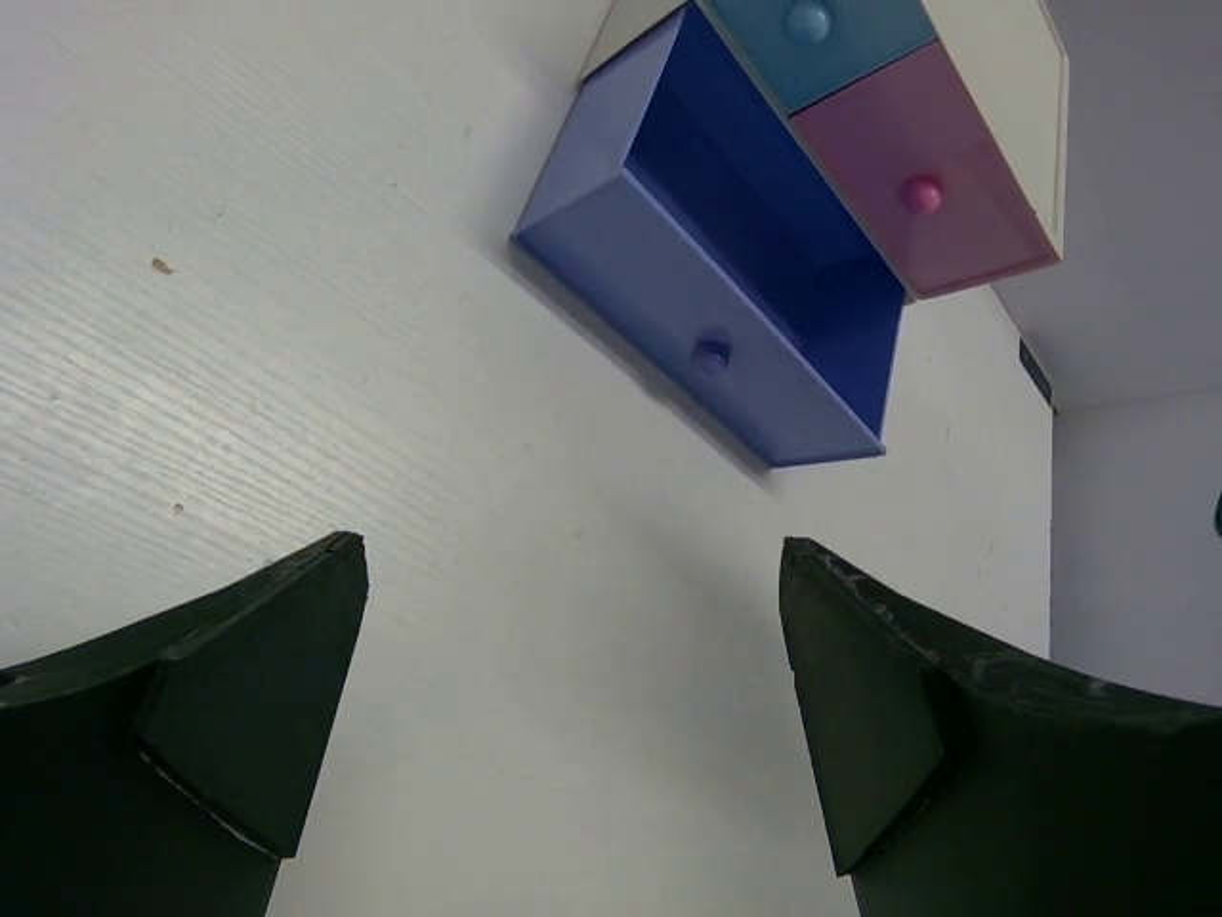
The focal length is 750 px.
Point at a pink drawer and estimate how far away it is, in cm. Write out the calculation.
Position in the image: (902, 144)
Endpoints: (861, 223), (996, 148)
Span in pixels = sqrt((996 - 861)^2 + (223 - 148)^2) = 154 px
Real span ≈ 7.6 cm
Depth = focal length * real span / span in pixels = 750 * 7.6 / 154 = 37.0 cm
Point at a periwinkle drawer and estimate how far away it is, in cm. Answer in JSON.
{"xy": [778, 335], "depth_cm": 35.8}
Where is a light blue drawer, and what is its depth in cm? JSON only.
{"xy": [808, 48], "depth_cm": 34.0}
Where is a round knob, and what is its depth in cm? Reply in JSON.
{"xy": [923, 195], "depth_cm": 38.2}
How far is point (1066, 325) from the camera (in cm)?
82.8
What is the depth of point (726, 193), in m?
0.462
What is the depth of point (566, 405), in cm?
36.0
